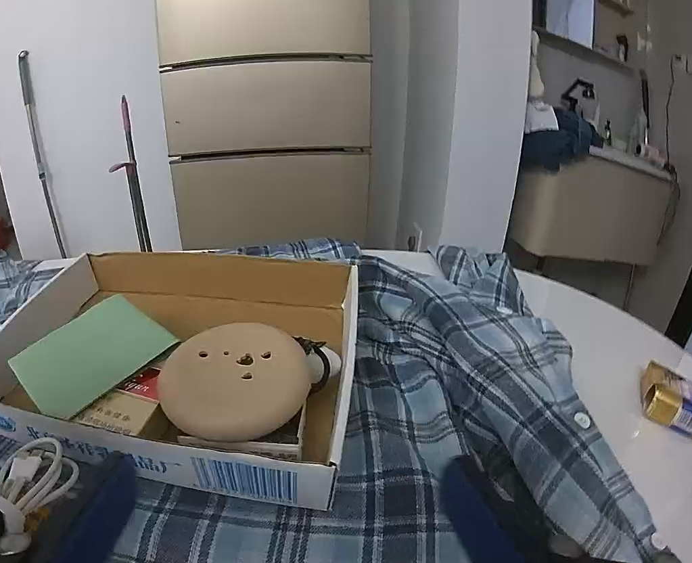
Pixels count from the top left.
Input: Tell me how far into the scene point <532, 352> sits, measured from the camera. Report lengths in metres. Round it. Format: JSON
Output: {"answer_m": 0.26}
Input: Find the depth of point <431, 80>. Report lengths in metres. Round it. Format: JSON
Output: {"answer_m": 1.25}
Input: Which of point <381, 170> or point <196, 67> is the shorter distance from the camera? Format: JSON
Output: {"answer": "point <196, 67>"}
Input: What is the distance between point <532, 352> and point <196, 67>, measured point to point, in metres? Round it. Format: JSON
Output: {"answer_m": 0.99}
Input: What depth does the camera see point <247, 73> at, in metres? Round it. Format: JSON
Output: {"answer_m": 0.92}
